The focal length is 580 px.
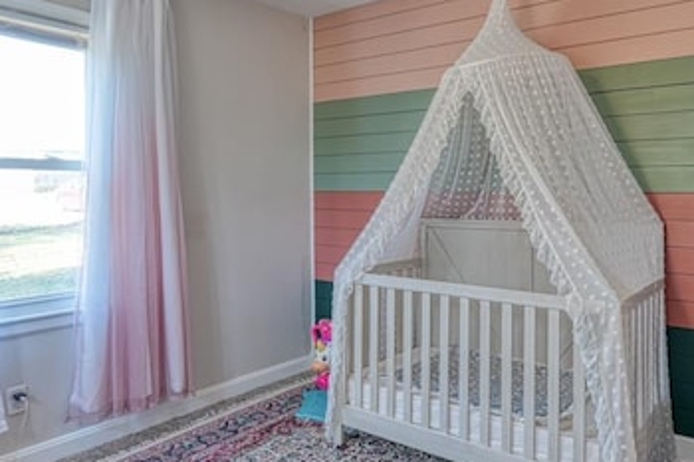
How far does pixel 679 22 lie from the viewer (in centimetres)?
249

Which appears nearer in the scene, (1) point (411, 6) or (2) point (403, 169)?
(2) point (403, 169)

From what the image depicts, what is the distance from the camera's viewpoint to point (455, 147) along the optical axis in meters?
3.01

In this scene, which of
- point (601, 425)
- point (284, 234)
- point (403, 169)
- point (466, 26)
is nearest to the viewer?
point (601, 425)

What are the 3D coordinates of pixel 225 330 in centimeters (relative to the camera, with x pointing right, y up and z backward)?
(-72, -60, -375)

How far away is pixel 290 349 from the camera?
415 cm

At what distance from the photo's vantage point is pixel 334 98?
407 centimetres

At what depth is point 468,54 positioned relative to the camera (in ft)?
8.23

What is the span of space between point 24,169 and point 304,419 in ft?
6.12

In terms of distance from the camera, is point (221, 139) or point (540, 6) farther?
point (221, 139)

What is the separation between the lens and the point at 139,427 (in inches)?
132

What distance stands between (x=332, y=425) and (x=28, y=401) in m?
1.40

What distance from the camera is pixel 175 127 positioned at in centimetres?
331

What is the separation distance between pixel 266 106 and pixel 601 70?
7.00 ft

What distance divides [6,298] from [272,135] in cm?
175

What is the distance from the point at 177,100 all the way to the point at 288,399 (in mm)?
1861

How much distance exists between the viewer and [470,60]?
97.3 inches

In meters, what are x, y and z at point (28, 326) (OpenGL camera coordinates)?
(-1.44, -0.43, -2.96)

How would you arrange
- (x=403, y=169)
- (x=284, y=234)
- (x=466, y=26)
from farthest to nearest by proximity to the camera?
(x=284, y=234) > (x=466, y=26) > (x=403, y=169)

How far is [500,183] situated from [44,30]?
239cm

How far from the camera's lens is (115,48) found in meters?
3.02

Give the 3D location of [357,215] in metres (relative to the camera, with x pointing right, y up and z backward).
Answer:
(0.10, 0.11, -3.99)
